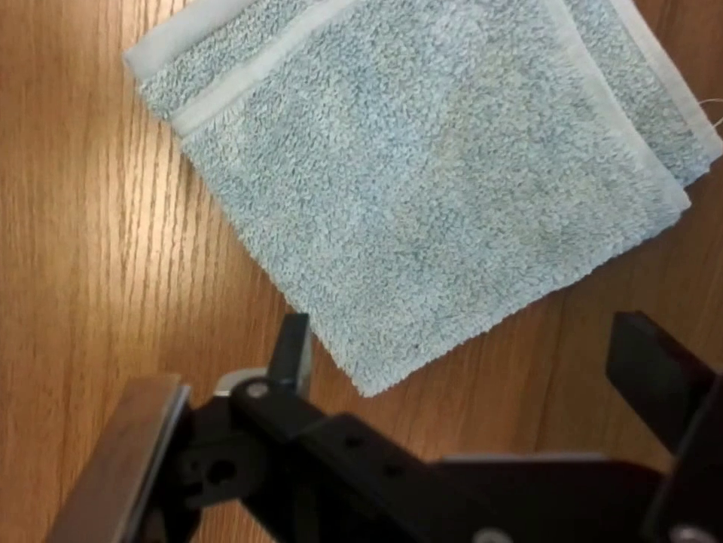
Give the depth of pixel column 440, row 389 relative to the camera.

roughly 0.267 m

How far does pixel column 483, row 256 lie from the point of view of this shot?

roughly 0.232 m

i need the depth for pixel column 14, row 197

roughly 0.246 m

